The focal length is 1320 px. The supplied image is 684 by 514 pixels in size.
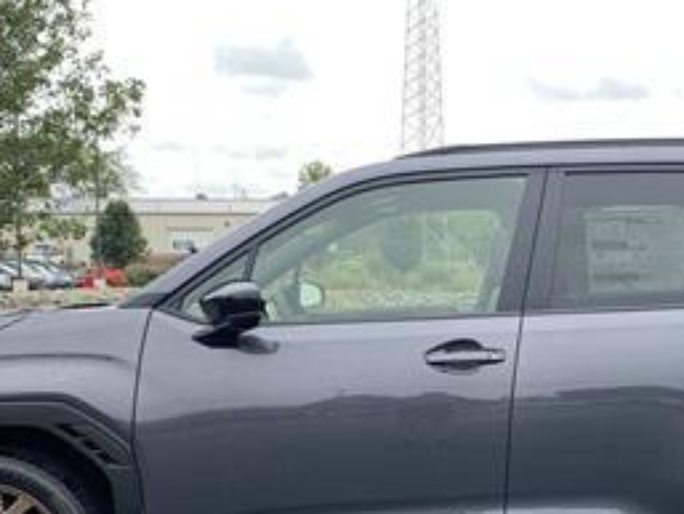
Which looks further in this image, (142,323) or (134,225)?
(134,225)

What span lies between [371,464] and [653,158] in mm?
1478

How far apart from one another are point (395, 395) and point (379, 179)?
31.5 inches

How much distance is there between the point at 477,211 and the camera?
4695mm

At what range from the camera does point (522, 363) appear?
4378 millimetres

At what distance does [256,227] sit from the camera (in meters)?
4.70

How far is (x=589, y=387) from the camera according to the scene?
4.34 meters

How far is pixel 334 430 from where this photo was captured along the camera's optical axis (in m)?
4.39

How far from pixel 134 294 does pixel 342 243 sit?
0.76 m

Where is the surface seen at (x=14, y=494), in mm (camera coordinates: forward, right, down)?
(4571, -1123, 817)

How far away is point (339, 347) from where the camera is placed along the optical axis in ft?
14.6

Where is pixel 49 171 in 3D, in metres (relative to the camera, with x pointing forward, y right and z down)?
(13.56, -2.90, -0.83)

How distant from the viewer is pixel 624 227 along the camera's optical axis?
457cm

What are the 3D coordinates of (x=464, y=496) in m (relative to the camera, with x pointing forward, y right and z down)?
(4.38, 0.41, 0.81)

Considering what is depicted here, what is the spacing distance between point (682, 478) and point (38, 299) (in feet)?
120

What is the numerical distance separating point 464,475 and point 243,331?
0.89m

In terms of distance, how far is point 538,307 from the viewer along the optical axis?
448 cm

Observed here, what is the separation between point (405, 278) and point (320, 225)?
1.15 feet

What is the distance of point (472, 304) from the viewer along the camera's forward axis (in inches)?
178
